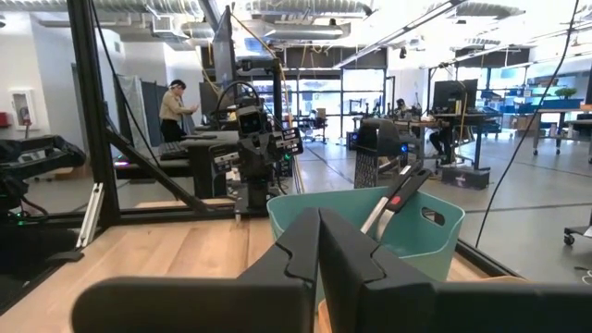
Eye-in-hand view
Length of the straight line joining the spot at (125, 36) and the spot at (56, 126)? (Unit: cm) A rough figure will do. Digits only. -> 183
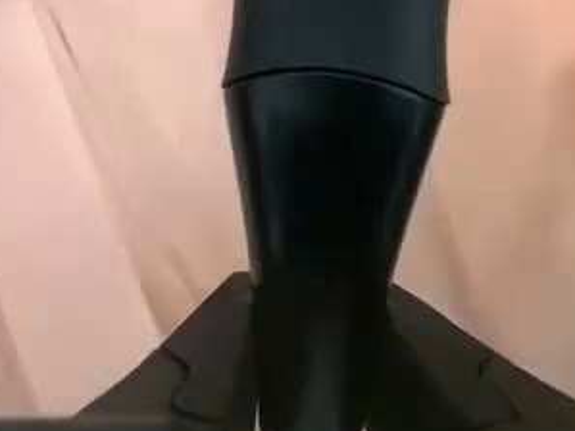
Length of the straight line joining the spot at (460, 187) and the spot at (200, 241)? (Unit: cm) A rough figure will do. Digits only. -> 8
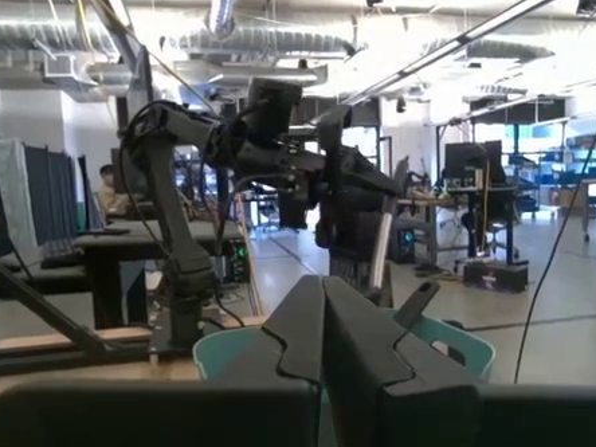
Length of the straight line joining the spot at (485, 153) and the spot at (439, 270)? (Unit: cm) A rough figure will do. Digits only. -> 125
